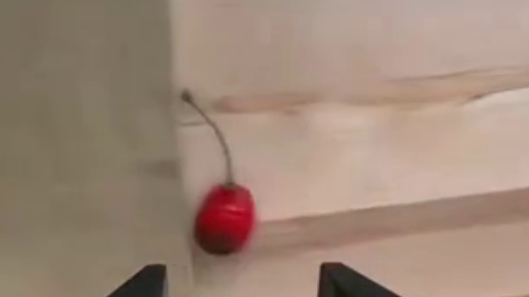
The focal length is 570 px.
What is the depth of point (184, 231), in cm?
19.2
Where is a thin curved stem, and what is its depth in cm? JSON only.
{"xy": [184, 96], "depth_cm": 17.8}
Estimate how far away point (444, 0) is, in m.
0.18
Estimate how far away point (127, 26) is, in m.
0.17
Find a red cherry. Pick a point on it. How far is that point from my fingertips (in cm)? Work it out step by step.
Where the fingertips would meet: pixel (253, 286), depth ≈ 10.9 cm
Red cherry: pixel (224, 217), depth ≈ 17.6 cm
Forward = object depth - fingertip depth = 17.6 - 10.9 = 6.7 cm
Right of the fingertips ≈ -0.2 cm
Down from the fingertips ≈ -1.0 cm
Total distance = sqrt(forward^2 + right^2 + down^2) = sqrt(6.7^2 + (-0.2)^2 + (-1.0)^2) = 6.8 cm
